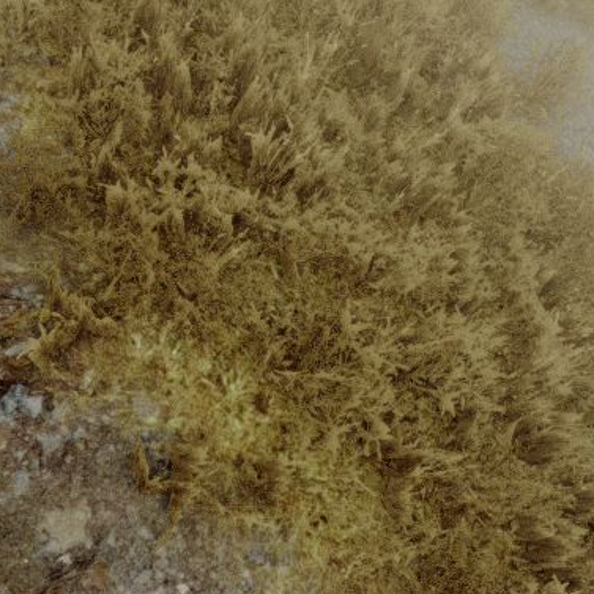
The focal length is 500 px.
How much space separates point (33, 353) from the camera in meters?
2.24

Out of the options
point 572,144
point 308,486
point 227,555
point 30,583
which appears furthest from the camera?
point 572,144

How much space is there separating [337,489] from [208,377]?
0.88 metres

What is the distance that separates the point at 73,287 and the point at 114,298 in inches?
7.3

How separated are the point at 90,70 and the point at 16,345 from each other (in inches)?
56.8

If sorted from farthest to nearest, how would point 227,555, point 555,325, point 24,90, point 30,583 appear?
1. point 555,325
2. point 24,90
3. point 227,555
4. point 30,583

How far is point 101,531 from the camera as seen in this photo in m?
2.09

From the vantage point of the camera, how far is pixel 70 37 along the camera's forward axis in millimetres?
2762

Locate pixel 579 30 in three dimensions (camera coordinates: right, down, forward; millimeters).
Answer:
(3674, -3458, 6412)

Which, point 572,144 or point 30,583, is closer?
point 30,583

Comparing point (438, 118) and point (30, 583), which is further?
point (438, 118)

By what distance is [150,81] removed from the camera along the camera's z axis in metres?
2.93

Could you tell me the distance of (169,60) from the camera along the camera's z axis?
284 cm

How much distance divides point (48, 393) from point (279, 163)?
171cm

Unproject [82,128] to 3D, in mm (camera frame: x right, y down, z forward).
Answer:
(-1143, -903, 2763)

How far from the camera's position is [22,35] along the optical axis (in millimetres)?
2733

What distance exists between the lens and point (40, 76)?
2.77m

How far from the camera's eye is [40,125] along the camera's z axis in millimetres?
2665

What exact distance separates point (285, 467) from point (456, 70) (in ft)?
12.0

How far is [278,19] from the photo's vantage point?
3715 mm

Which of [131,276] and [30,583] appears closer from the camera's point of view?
[30,583]

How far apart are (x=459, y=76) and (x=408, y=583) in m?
3.65

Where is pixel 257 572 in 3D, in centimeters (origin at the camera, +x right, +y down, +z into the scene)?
(-17, 124, 228)
